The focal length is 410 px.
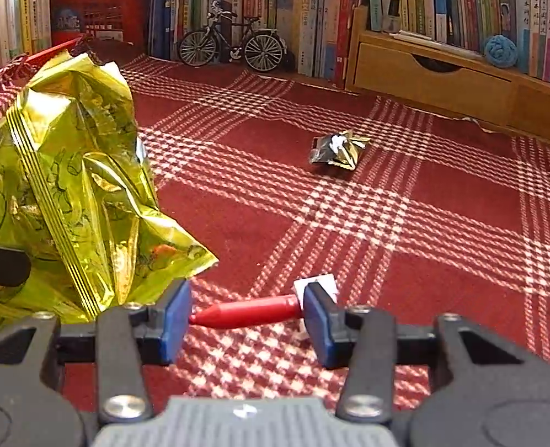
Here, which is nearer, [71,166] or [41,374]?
[41,374]

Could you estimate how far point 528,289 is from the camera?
0.29 metres

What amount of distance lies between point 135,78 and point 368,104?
351 mm

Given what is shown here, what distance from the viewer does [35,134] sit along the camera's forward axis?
17.5 centimetres

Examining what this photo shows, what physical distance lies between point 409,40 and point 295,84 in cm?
18.7

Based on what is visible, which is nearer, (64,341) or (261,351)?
(64,341)

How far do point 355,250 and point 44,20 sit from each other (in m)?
0.73

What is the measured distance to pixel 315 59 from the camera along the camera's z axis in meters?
0.64

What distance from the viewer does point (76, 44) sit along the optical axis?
62.5cm

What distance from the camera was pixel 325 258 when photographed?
30.7 centimetres

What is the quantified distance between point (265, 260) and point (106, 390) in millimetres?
242

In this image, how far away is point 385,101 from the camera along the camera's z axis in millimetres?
555

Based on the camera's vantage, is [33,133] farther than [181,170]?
No

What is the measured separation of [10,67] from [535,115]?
796 millimetres

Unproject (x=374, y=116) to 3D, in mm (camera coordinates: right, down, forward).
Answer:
(133, -138, 518)

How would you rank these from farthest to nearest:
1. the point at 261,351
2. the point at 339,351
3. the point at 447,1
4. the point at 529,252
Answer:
1. the point at 447,1
2. the point at 529,252
3. the point at 261,351
4. the point at 339,351

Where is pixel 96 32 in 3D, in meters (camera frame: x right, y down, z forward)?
(-0.337, -0.360, 0.669)

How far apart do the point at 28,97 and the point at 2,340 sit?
6.18 inches

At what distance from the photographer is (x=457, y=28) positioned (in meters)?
0.55

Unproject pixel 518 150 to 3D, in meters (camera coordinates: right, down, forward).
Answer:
(0.330, -0.090, 0.478)

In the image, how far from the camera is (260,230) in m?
0.33

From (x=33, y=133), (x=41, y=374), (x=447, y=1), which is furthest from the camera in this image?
(x=447, y=1)

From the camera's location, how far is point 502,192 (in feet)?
1.31
